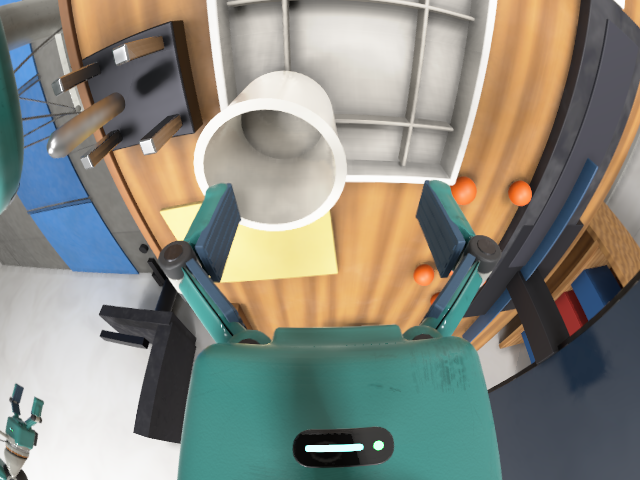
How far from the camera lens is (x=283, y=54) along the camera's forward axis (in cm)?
18.8

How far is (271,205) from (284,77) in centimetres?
9.4

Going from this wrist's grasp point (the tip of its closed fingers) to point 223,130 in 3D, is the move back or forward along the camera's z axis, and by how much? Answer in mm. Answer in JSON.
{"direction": "forward", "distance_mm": 25}

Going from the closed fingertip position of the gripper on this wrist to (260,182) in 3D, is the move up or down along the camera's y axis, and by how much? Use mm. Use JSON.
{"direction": "up", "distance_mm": 23}

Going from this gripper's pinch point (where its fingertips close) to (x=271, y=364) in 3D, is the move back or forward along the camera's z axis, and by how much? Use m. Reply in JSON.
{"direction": "back", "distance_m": 0.082}

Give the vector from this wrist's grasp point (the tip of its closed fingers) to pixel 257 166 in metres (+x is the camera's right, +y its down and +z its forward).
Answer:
(-0.056, -0.039, 0.077)

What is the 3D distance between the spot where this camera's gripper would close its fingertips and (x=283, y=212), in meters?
0.06

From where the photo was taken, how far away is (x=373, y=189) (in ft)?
0.99

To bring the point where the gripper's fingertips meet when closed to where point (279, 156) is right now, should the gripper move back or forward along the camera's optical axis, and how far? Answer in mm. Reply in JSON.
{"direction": "forward", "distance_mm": 94}

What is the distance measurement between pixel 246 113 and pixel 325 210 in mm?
111

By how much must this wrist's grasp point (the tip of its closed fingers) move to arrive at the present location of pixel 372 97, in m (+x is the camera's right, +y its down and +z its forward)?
(0.043, -0.109, 0.083)

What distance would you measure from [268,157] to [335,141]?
110mm

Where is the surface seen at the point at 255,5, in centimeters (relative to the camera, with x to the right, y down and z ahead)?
(-5.2, -19.0, 15.4)

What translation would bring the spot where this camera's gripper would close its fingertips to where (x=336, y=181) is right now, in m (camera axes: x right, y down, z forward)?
(0.005, -0.013, 0.018)

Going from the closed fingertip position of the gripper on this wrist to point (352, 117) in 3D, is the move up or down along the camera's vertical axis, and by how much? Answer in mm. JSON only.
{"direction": "up", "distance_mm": 88}

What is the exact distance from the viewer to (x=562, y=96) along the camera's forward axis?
19.0 centimetres

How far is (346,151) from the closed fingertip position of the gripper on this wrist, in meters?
0.14

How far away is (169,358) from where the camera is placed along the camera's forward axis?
3.268 feet

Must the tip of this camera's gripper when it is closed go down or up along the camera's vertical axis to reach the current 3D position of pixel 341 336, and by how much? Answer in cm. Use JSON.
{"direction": "down", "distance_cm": 4.5}

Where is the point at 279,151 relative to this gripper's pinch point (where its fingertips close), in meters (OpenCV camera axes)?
(-0.040, -0.057, 0.091)
